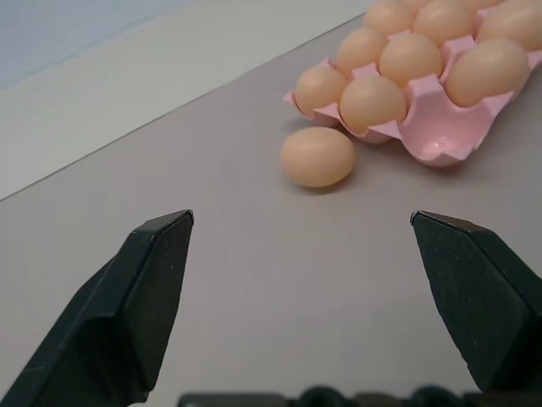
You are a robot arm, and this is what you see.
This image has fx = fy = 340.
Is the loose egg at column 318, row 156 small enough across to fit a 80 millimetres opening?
Yes

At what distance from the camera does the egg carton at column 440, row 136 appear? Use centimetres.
21.3

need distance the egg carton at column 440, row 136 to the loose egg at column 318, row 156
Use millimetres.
81

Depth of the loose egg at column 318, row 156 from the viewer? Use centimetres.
21.0

